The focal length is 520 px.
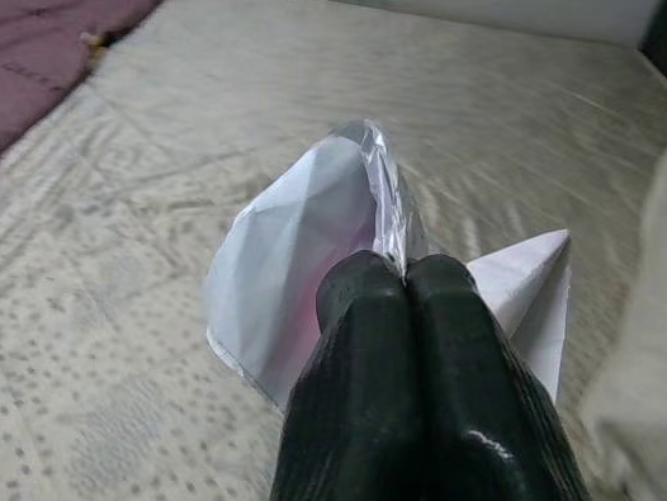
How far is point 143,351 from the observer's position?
19.96 inches

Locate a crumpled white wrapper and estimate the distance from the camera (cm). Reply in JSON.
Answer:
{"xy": [297, 237], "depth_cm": 11.0}

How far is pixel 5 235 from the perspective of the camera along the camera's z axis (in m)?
0.608

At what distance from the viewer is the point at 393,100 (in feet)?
3.109

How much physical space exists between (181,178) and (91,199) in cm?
11.5

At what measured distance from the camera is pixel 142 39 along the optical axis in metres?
1.022

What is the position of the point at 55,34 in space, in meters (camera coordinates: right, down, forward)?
(-0.496, -0.385, 0.943)

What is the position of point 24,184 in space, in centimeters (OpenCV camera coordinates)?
(-39.5, -8.4, 67.7)

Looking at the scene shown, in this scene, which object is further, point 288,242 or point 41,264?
point 41,264

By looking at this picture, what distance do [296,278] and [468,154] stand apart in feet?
2.572

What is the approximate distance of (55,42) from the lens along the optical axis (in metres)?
0.924

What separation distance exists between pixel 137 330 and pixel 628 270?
24.12 inches

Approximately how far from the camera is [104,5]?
1.055 m

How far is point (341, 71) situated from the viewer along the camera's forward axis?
1013 mm

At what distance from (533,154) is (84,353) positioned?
73.3 centimetres

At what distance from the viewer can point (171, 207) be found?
2.195 feet

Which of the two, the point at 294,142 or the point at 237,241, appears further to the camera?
the point at 294,142

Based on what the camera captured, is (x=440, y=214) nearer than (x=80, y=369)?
No
